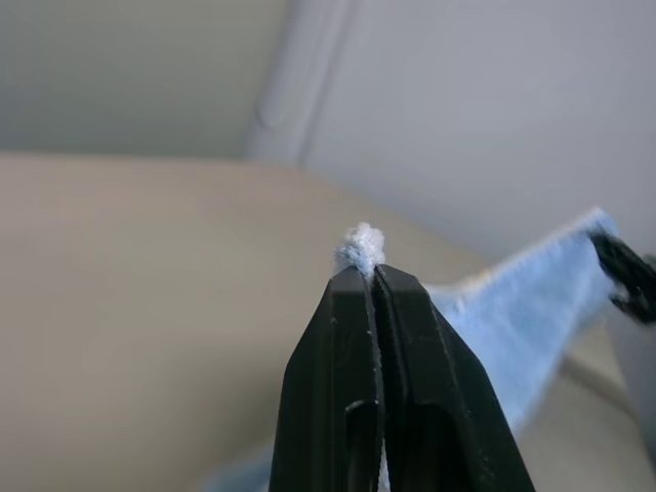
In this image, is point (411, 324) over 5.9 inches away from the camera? nope
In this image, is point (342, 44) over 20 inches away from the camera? yep
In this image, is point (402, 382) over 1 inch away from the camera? yep
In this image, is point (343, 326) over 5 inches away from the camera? nope
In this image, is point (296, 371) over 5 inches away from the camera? nope
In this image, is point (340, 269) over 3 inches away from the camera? yep
